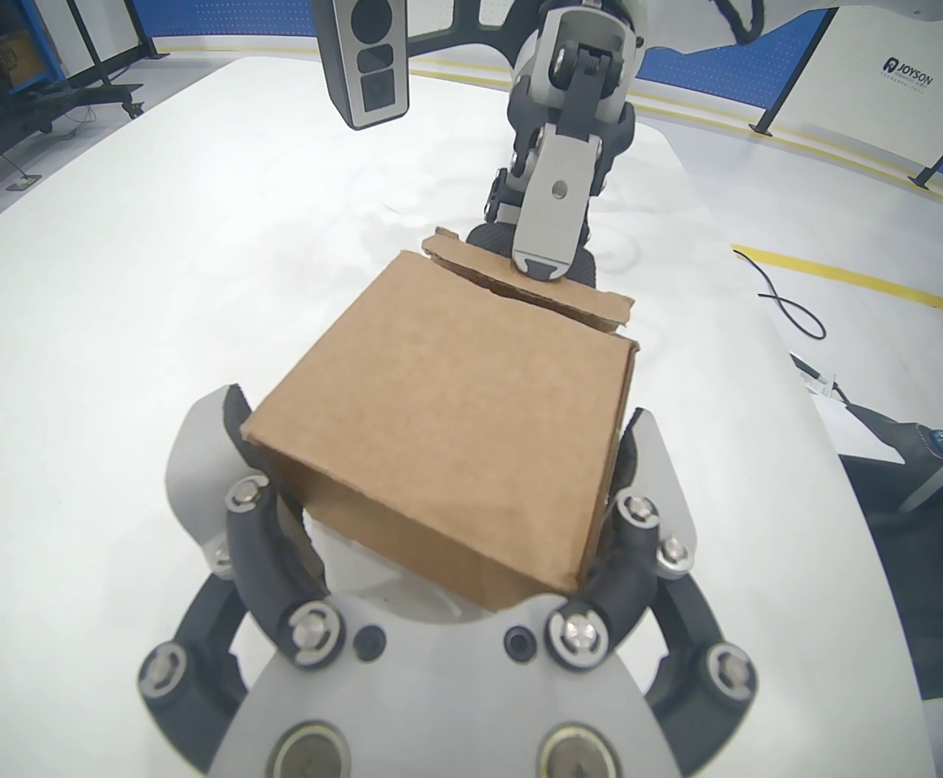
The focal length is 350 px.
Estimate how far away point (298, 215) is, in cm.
25.9
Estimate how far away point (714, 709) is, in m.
0.054
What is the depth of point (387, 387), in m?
0.089
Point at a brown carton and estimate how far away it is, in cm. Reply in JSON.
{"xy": [404, 454], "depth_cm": 8.5}
